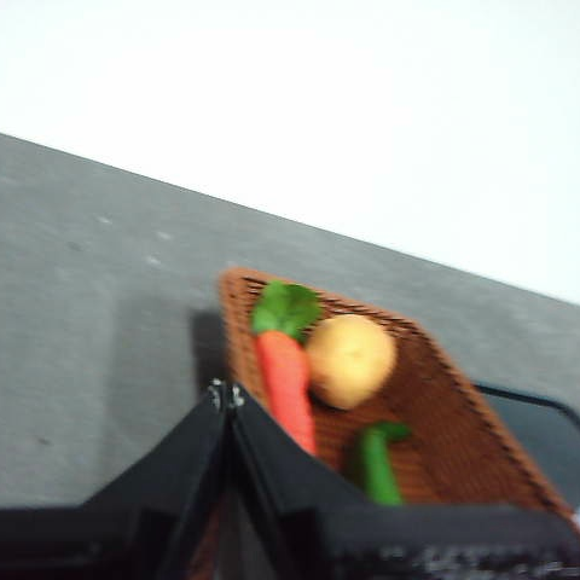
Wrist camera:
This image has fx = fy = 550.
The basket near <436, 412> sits 344 mm from the gripper's fingertips.
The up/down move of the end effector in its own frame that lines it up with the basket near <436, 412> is 164 mm down.
